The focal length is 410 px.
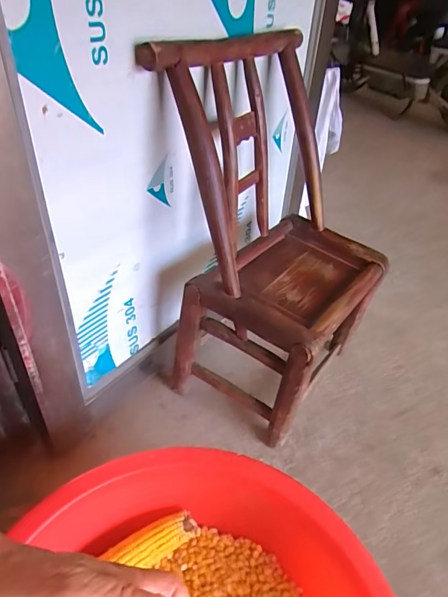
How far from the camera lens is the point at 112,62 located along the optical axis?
501mm

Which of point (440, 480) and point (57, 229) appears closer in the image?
point (57, 229)

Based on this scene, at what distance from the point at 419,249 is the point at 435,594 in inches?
42.10

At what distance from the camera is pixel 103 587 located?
229 millimetres

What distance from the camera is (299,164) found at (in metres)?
1.106

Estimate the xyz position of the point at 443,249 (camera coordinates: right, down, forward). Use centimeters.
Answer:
(78.2, -17.3, 145.6)

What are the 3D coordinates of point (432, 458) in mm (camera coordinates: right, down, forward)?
(409, 314, 804)

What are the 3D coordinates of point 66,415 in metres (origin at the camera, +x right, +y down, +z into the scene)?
(-0.268, 0.199, 0.700)

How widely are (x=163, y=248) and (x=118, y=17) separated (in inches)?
14.02

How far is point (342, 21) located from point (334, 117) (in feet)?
3.610

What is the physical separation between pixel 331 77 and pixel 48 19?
1204mm

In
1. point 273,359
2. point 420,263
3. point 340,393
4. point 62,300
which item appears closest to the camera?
point 62,300

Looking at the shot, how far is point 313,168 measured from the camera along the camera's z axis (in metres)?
0.824

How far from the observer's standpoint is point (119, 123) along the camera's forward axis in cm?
54.2

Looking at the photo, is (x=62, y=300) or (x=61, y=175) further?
(x=62, y=300)

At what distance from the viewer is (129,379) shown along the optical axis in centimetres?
81.7

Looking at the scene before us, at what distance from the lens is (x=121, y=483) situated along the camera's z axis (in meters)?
0.598

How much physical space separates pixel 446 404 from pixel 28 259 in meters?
0.877

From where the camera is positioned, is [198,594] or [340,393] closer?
[198,594]

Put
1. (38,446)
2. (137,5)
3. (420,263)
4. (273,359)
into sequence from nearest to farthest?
(137,5) → (273,359) → (38,446) → (420,263)

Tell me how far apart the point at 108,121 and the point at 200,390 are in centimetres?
56.9

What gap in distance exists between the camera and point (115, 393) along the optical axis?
80.0cm

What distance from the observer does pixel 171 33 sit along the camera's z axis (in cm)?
65.6
